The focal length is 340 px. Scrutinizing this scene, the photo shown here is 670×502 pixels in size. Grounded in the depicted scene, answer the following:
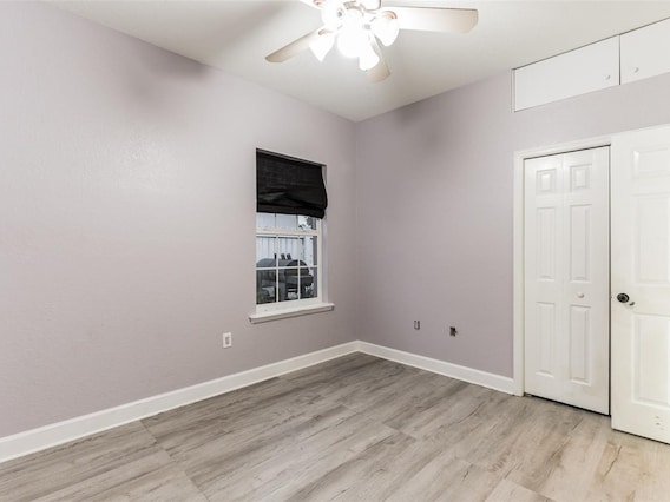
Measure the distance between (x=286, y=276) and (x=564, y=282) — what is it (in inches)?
103

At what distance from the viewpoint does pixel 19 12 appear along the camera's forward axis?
7.03ft

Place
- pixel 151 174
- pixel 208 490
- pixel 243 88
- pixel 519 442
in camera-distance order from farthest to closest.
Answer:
pixel 243 88 > pixel 151 174 > pixel 519 442 > pixel 208 490

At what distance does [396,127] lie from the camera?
12.8 feet

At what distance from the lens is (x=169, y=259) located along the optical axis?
2.77 metres

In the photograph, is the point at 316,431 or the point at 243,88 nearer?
the point at 316,431

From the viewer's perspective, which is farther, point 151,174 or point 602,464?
point 151,174

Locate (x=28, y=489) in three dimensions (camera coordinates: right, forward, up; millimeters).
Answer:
(-1639, 1842, -1279)

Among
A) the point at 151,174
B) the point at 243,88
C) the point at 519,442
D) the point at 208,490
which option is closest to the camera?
the point at 208,490

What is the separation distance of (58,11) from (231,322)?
256 centimetres

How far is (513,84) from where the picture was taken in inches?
118

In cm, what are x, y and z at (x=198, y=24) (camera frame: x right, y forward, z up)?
(-96, 243, 161)

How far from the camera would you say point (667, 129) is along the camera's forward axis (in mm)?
2261

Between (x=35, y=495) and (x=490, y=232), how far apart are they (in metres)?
3.60

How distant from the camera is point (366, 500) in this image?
176cm

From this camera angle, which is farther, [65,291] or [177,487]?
[65,291]

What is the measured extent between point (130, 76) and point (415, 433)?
3.34m

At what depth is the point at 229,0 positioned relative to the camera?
220cm

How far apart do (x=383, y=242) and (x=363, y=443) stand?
2.29m

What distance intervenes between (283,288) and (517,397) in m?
2.43

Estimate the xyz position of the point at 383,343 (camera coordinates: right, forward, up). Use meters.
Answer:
(0.58, 4.07, -1.10)

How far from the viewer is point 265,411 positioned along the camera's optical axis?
271 cm

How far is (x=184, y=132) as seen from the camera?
284 centimetres
